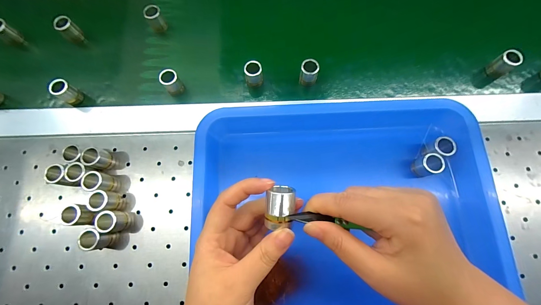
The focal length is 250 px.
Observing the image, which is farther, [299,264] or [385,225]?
[299,264]

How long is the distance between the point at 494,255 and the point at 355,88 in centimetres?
23.8

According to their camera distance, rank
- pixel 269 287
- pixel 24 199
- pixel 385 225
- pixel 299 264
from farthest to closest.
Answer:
pixel 24 199, pixel 299 264, pixel 269 287, pixel 385 225

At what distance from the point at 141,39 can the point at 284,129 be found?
255mm

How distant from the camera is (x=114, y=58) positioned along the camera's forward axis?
0.361 metres

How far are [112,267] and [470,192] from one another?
1.347 ft

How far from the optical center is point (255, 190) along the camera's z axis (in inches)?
7.41

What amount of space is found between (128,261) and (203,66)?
0.876ft

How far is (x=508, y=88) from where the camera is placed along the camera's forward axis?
0.337 meters

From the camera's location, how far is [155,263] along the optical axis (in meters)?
0.283

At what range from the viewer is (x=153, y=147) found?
316mm

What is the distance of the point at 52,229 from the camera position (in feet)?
0.959

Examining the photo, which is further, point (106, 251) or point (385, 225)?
point (106, 251)

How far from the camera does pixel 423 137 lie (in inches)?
11.94

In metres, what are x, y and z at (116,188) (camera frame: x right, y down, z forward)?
(-0.189, 0.044, 0.305)

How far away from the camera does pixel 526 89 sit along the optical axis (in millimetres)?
354

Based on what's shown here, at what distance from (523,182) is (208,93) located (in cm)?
40.7

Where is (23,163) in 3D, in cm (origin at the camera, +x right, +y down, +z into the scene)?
(-31.1, 1.3, 31.1)

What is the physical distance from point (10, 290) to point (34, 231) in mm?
64

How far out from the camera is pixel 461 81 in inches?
13.39

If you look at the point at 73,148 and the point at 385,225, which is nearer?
the point at 385,225

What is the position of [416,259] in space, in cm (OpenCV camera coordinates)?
(8.8, 6.4, 14.9)

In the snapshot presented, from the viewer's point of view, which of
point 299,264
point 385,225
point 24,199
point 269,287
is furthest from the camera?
point 24,199
